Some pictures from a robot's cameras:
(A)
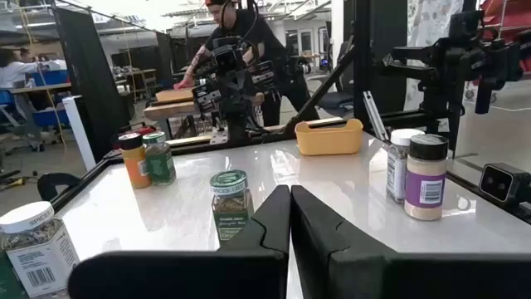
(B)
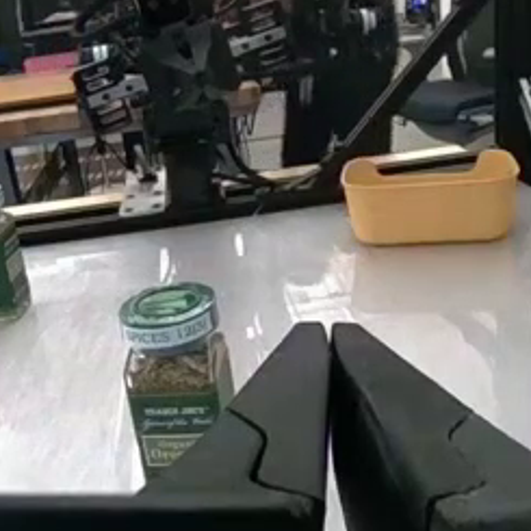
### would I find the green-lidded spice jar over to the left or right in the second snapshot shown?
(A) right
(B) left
B

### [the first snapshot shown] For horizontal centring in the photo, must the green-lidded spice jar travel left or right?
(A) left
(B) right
B

